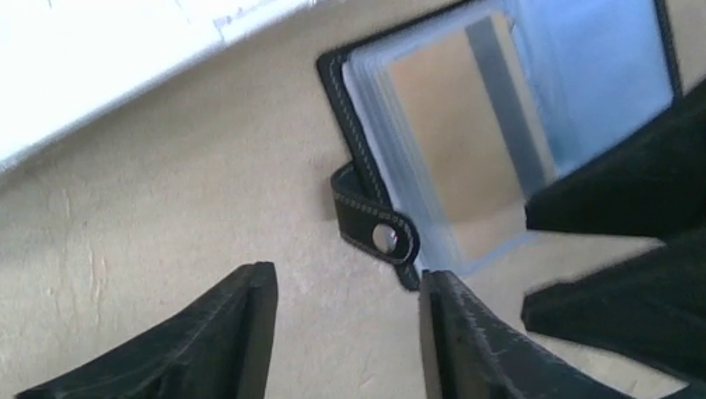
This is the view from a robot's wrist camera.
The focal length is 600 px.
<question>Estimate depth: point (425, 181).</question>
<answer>around 22.8 centimetres</answer>
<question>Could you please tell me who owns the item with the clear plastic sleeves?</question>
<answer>I'm sorry, but the photo doesn't show who owns it.</answer>
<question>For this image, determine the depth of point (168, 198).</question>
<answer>around 21.9 centimetres</answer>
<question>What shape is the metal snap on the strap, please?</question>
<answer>Round</answer>
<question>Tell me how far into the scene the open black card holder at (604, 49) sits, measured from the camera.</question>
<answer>around 25.2 centimetres</answer>
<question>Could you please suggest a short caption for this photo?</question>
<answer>Gripper reaching toward an open card holder</answer>
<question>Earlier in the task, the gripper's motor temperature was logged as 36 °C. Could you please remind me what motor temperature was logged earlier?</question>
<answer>36 °C</answer>
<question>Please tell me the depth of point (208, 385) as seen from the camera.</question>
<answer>around 9.6 centimetres</answer>
